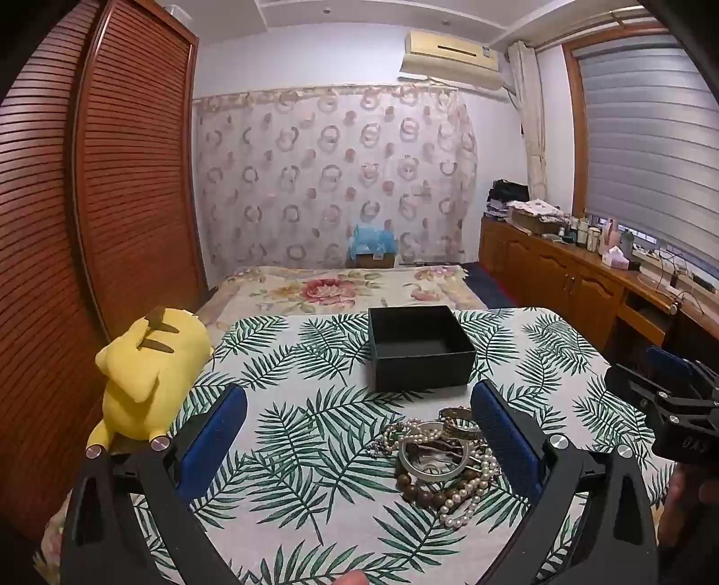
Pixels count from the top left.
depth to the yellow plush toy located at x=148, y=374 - 44 centimeters
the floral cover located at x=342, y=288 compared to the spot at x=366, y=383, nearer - the spot at x=366, y=383
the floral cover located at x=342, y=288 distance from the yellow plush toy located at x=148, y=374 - 101 centimeters
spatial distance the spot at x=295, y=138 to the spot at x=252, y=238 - 89 centimeters
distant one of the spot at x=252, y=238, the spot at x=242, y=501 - the spot at x=252, y=238
